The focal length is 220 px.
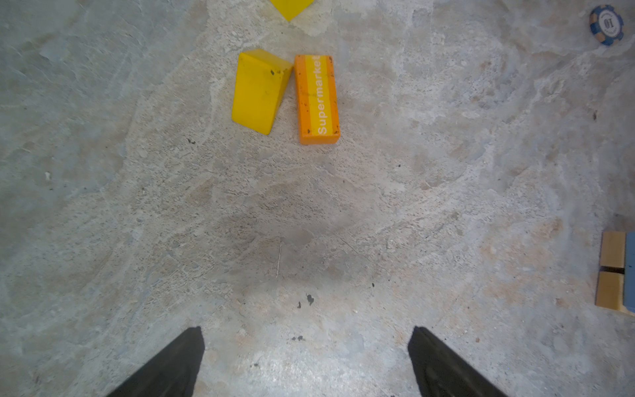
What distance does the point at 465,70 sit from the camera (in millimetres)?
198

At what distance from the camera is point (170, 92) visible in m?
0.159

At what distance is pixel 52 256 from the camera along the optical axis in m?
0.140

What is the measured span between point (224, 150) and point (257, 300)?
103 mm

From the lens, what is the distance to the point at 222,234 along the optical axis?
0.157 m

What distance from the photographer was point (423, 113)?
0.188 meters

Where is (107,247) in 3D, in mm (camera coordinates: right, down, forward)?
(-131, 22, 145)

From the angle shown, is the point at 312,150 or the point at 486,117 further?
the point at 486,117

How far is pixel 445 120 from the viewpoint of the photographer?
7.53 inches

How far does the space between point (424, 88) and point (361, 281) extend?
0.161 m

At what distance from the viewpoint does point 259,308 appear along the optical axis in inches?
6.16

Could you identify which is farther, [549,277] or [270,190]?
[549,277]

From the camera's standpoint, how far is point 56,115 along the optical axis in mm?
147

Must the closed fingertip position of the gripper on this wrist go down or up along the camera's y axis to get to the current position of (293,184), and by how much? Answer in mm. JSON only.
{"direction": "up", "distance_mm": 70}

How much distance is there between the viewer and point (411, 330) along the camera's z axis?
0.172 m

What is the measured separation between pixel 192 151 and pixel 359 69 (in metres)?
0.145

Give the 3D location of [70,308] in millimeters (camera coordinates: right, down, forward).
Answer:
(-150, 57, 139)

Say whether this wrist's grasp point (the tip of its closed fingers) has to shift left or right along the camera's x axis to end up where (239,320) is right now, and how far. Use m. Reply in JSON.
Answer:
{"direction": "left", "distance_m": 0.046}

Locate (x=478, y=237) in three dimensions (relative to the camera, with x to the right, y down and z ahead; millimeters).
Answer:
(144, 20, 187)

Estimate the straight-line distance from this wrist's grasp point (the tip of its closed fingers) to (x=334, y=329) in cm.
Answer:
7.8

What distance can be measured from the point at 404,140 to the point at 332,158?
64 millimetres

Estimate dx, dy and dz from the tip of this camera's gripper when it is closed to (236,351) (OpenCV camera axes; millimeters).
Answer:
(-48, 38, 58)

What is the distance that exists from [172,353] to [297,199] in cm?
11.2

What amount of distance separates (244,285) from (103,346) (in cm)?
9.2

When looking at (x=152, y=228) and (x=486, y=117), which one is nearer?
(x=152, y=228)
